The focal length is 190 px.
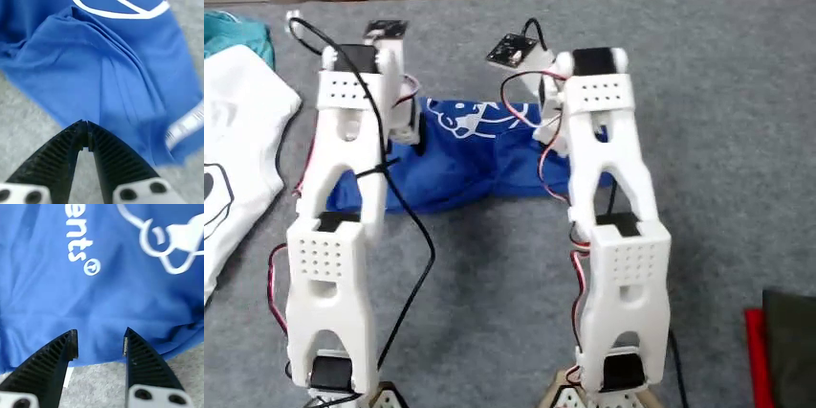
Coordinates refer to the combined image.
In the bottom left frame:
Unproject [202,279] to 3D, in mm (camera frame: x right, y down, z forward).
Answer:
(83, -22, 169)

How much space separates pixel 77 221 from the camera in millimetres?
146

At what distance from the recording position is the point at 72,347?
122mm

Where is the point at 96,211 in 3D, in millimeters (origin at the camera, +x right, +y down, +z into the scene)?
(-4, -70, 144)

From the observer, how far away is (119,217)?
0.15 meters

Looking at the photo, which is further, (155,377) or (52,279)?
(52,279)

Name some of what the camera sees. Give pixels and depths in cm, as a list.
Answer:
- blue shirt (81, 267): 15.9 cm

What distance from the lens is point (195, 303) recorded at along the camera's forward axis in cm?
17.4

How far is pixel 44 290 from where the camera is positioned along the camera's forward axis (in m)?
0.16

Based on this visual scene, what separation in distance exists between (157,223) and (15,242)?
111mm

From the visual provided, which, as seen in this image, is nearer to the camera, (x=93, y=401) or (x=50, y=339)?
(x=50, y=339)

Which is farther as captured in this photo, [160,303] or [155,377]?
[160,303]

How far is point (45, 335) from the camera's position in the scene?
18.0 cm

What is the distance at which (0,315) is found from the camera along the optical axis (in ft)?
0.55

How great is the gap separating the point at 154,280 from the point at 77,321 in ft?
0.25

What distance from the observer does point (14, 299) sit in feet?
0.54

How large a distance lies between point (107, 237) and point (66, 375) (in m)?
0.14

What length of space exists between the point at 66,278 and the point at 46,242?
0.03m
